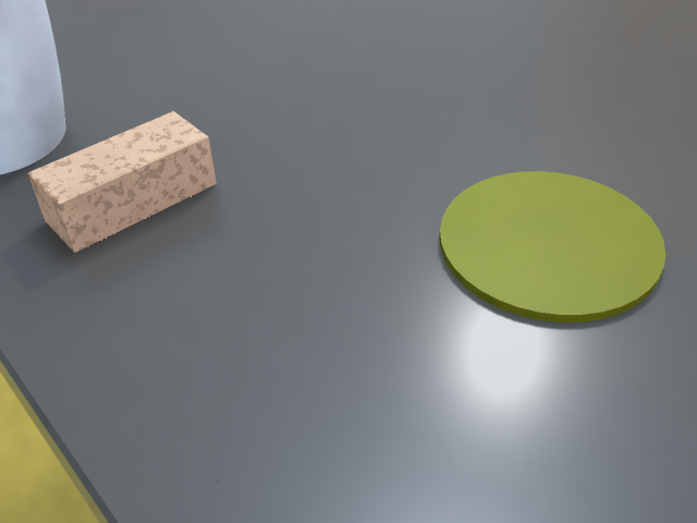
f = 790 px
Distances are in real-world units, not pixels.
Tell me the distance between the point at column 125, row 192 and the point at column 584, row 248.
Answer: about 18.6 cm
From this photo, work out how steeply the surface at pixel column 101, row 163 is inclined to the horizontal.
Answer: about 0°
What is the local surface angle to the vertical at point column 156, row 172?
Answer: about 0°
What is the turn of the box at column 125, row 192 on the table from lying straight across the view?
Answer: about 41°
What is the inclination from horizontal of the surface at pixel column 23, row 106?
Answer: about 84°
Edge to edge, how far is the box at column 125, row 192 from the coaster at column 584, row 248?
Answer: about 10.3 cm
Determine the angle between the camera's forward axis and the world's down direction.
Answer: about 48°
